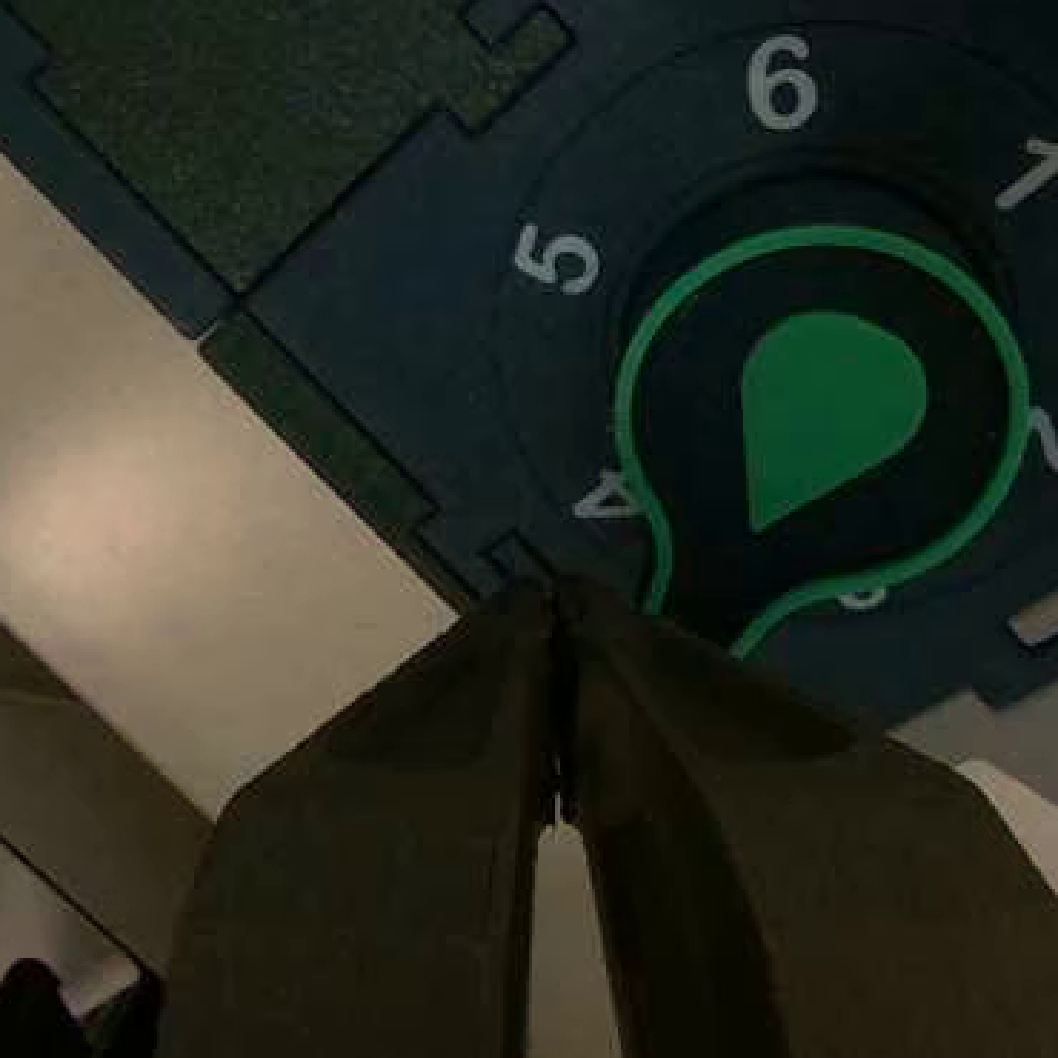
the green teardrop knob at column 827, row 421 z-depth ... 5 in
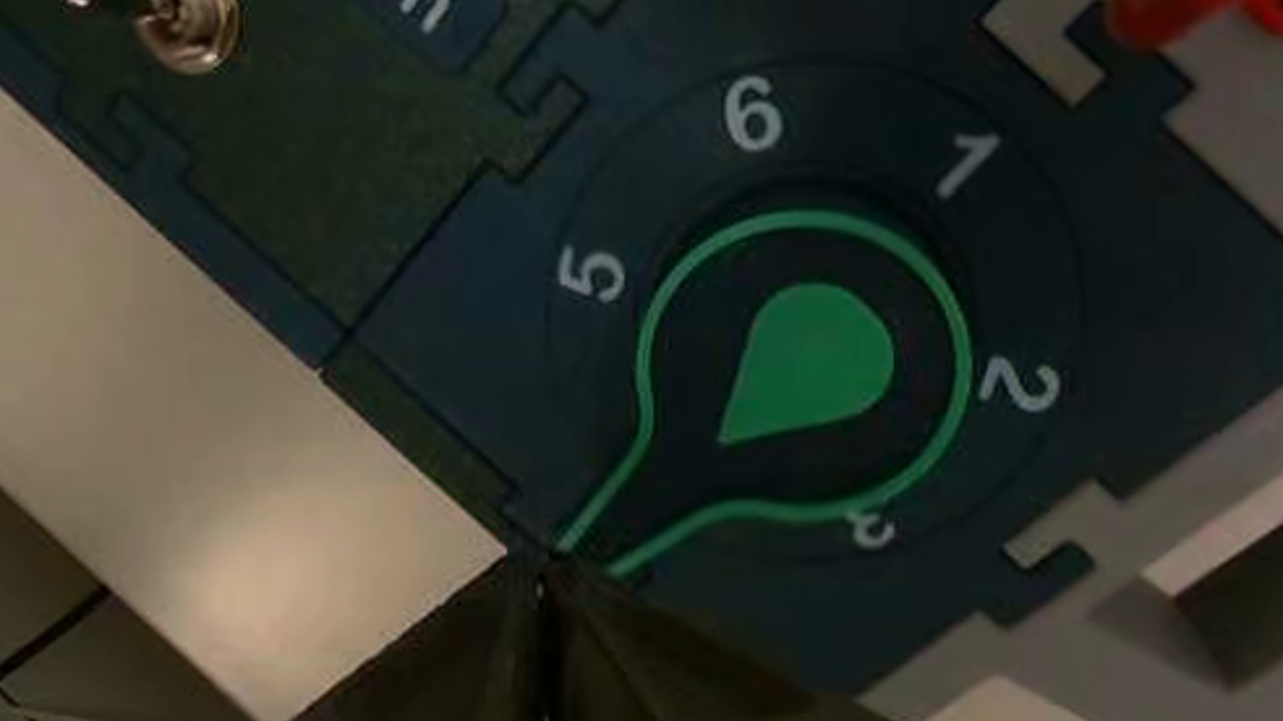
the green teardrop-shaped pointer knob at column 793, row 382 z-depth ... 6 in
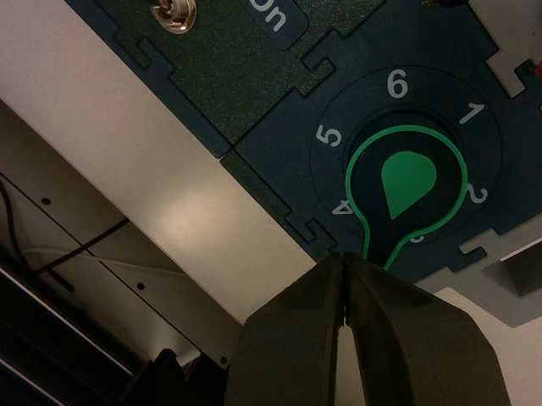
the knob at column 406, row 182 z-depth ... 5 in
